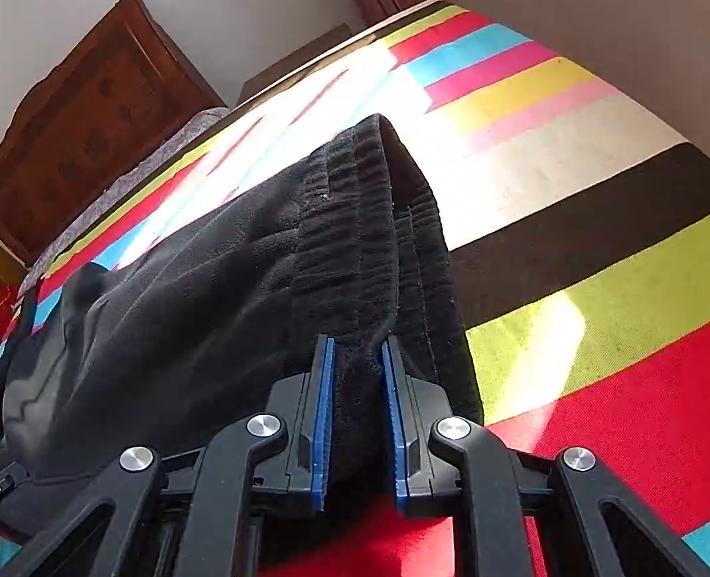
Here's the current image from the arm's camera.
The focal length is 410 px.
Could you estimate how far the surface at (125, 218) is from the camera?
497 mm
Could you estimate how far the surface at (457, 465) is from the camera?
74 mm
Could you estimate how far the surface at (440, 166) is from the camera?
234 mm
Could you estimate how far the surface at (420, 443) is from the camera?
80 mm
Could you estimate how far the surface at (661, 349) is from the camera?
117 mm
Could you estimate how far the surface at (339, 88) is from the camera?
379 mm
